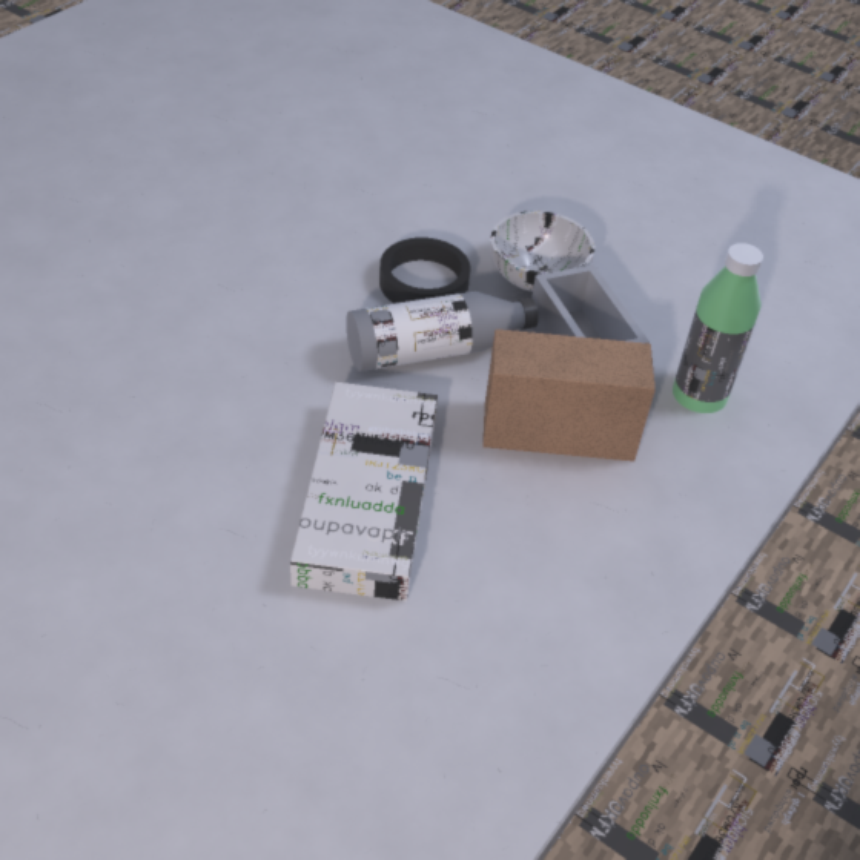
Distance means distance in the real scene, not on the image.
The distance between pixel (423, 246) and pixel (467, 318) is 161 mm.
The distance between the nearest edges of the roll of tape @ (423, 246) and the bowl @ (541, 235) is 24 mm.
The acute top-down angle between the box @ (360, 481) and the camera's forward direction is 3°.
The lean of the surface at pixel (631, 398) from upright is 0°.
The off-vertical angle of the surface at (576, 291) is 0°.
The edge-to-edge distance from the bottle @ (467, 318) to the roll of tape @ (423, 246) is 26 mm.
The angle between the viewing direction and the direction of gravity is 44°.
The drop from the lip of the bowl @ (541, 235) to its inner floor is 46 mm.
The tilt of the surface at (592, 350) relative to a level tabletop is 0°.
